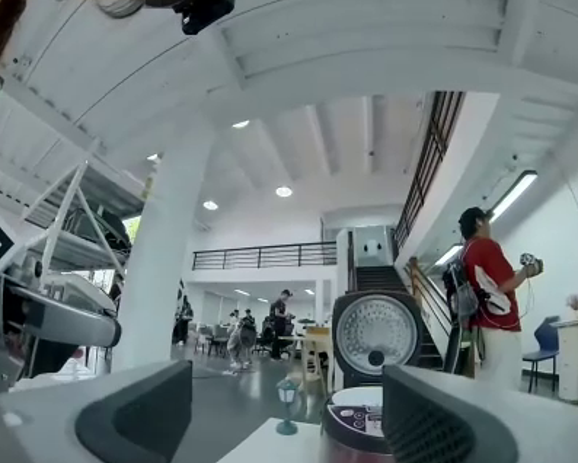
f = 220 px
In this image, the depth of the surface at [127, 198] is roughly 1.3m.
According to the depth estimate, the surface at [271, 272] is 6.4m from the camera.
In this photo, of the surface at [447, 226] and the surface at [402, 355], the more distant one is the surface at [447, 226].
